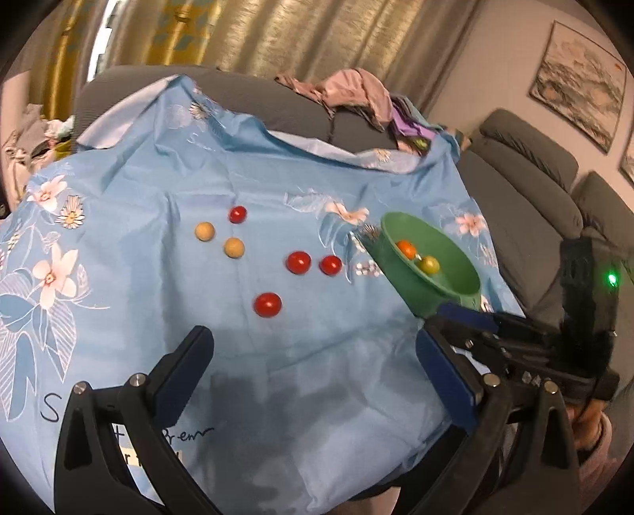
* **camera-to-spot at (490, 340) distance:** 5 inches
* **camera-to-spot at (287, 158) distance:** 25 inches
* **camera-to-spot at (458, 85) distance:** 41 inches
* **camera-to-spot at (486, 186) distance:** 31 inches
